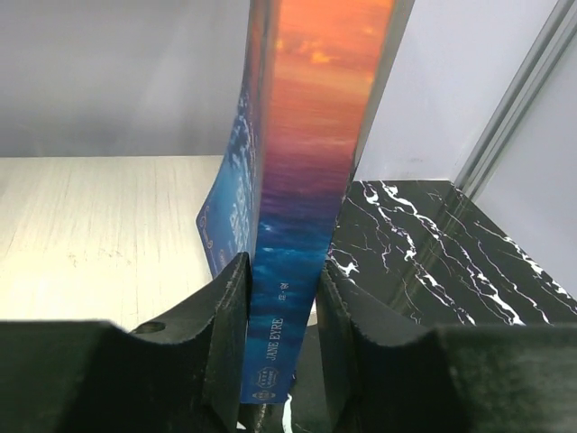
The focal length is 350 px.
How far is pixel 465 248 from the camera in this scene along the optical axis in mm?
421

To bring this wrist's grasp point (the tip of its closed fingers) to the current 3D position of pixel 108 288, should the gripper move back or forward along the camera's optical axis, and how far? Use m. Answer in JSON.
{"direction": "forward", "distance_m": 0.067}

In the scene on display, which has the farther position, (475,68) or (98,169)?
(475,68)

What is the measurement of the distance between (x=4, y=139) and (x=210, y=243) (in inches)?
9.91

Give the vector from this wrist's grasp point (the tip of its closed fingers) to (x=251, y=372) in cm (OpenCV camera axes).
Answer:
(-1.5, 4.5, -0.1)

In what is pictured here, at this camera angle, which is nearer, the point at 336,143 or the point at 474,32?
the point at 336,143

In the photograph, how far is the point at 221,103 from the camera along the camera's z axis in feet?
1.200

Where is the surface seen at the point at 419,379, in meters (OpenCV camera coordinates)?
(0.016, 0.020, 0.044)

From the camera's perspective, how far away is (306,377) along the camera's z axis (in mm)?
261

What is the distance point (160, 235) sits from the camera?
258 millimetres

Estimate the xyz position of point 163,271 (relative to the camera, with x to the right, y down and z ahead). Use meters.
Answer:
(-0.084, 0.035, 0.233)

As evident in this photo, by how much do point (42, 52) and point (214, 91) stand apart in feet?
0.480

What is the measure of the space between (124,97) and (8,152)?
126 millimetres

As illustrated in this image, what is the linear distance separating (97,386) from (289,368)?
125 millimetres

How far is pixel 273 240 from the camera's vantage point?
0.111 metres

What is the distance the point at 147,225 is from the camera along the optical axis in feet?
0.865

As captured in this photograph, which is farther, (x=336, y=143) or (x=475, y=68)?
(x=475, y=68)

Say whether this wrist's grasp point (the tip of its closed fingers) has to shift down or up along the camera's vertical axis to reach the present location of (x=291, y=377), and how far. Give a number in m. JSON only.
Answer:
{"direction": "down", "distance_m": 0.050}

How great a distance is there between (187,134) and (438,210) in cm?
33.6

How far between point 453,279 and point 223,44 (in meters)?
0.334

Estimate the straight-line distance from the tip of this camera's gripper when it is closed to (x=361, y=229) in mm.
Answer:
277

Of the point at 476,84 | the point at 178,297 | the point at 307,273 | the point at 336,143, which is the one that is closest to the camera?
the point at 336,143

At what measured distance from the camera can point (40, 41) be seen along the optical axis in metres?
0.290

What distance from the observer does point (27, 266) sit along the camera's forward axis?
21.7 cm

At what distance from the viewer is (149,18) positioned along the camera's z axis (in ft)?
0.983

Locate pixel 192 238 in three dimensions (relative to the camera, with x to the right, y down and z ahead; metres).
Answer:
(-0.073, 0.014, 0.262)

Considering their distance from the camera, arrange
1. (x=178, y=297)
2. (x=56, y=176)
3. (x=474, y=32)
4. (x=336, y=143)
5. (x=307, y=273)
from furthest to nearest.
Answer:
1. (x=474, y=32)
2. (x=56, y=176)
3. (x=178, y=297)
4. (x=307, y=273)
5. (x=336, y=143)
